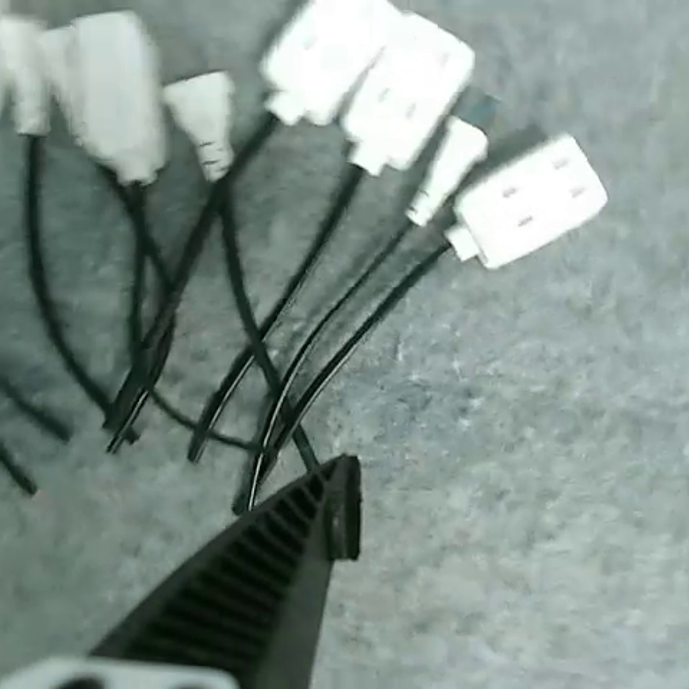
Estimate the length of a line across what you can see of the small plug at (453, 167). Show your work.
Real size ≈ 3.6 cm
Opposite edges: (430, 219), (472, 126)
Size in pixels = √((472 - 430)² + (219 - 126)²) = 102 px
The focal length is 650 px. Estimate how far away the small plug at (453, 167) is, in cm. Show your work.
Depth = focal length · real size / size in pixels = 650 · 3.6 / 102 = 22.9 cm
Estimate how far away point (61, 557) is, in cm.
24.7
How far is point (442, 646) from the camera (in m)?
0.245
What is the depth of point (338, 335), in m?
0.246
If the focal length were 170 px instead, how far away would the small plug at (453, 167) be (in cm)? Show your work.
Depth = focal length · real size / size in pixels = 170 · 3.6 / 102 = 6.0 cm
